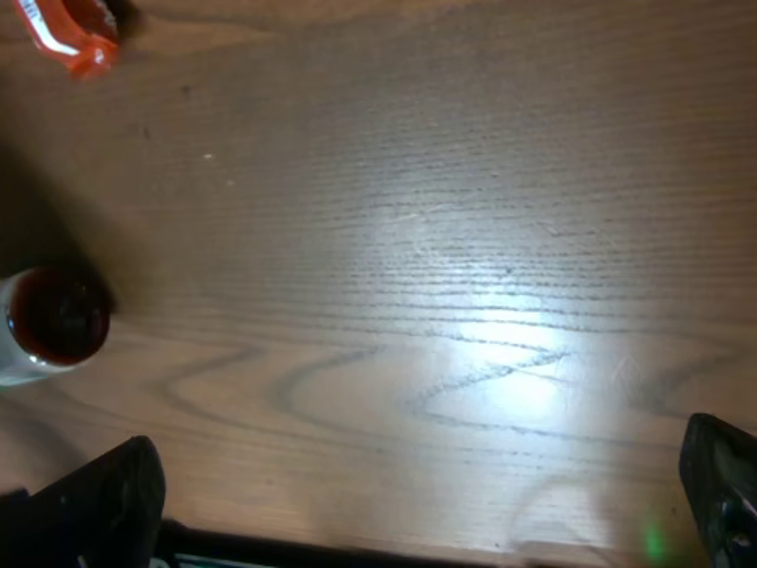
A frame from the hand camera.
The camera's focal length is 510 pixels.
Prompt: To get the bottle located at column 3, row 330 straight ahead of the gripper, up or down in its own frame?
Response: down

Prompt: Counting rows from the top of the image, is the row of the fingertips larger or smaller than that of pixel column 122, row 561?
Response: smaller

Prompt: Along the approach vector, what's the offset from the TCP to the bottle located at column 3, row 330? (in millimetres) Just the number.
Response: 179

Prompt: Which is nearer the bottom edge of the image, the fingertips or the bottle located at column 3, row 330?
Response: the fingertips

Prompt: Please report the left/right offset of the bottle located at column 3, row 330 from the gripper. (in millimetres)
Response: left: 233

